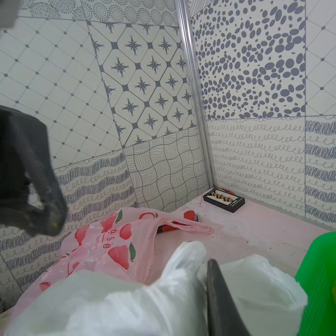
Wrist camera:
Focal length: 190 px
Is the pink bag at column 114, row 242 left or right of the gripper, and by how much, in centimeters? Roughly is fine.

Around 18 cm left.

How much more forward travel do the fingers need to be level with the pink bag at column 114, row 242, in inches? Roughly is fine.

Something like 9 in.

